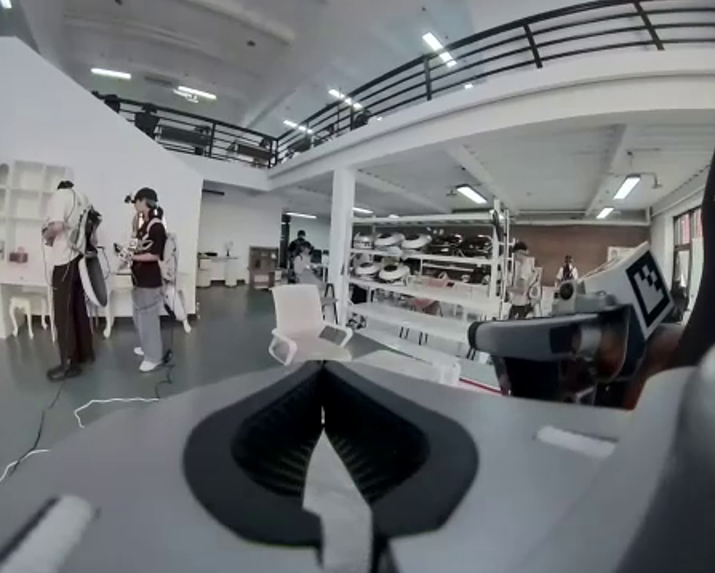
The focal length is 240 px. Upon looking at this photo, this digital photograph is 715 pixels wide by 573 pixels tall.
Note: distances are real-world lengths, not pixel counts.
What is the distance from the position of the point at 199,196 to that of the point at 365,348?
302.8 cm

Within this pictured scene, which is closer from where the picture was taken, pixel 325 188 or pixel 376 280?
pixel 376 280

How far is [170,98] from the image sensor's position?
14.475ft

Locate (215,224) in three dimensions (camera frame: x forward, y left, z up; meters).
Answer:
(4.806, 3.262, 1.349)

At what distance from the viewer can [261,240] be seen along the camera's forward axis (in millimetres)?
5565

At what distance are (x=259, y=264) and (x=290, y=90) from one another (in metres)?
4.360

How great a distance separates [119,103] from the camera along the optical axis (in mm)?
2217

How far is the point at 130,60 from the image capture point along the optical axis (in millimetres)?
2802

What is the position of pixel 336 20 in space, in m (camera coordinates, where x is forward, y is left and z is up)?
(3.082, 0.198, 5.302)

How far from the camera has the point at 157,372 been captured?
1649mm

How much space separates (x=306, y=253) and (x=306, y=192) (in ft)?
5.379

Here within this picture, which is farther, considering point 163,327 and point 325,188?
point 325,188

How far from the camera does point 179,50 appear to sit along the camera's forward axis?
3183 millimetres

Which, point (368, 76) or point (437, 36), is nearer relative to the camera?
point (437, 36)

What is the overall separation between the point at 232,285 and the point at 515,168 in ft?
20.471

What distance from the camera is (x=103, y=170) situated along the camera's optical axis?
1.633 meters

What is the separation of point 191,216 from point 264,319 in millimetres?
1909

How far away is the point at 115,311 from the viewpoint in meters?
2.153

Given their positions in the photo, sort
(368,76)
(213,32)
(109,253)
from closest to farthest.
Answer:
1. (109,253)
2. (213,32)
3. (368,76)

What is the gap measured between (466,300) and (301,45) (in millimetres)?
6259

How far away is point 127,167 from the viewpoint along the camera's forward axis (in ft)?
6.049

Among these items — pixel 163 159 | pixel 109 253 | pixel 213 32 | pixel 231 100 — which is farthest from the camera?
pixel 231 100

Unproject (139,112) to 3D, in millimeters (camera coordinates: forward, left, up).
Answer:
(2709, 4121, 3208)
